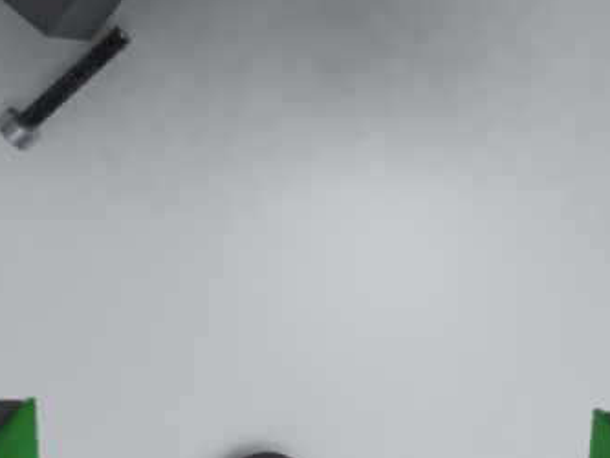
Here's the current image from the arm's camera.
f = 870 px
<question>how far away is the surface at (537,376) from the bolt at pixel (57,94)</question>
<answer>Approximately 20.9 cm.</answer>
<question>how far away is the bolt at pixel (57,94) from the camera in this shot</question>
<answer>Depth: 30.8 cm.</answer>
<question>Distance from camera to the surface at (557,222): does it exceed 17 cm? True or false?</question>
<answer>True.</answer>
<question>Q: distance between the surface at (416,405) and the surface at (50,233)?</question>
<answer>roughly 15.5 cm</answer>
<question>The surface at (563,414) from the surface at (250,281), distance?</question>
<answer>Just about 13.5 cm.</answer>
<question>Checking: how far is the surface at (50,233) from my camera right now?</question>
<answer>Maybe 32.8 cm.</answer>
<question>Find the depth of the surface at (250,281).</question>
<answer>It's 33.2 cm away.</answer>
